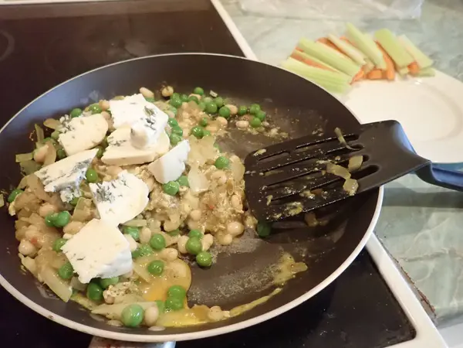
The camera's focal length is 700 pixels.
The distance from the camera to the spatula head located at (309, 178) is 48.6 centimeters.
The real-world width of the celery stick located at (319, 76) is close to 1.3 centimeters.
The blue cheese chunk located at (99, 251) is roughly 3.7 centimeters across.
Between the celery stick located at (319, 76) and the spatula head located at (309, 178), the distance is 17.3 centimeters.
